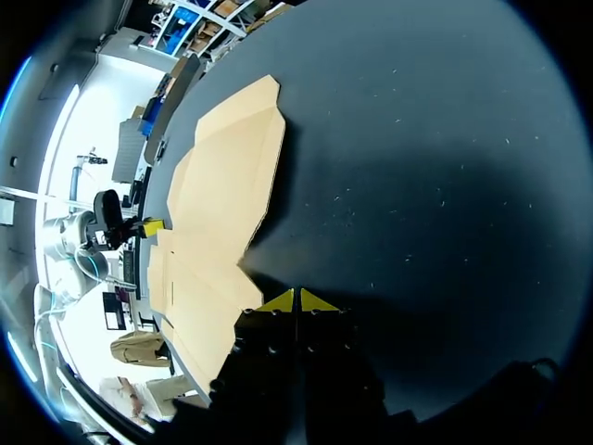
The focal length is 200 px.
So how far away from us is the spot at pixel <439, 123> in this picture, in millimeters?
Looks like 70 millimeters.
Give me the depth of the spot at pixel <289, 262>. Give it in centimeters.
That's 11.8 centimeters.
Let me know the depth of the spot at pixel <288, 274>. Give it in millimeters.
Its depth is about 117 millimeters.
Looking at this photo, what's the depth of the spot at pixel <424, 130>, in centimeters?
About 7.6 centimeters.
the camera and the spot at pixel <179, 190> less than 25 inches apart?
yes
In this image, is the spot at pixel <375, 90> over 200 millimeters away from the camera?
no
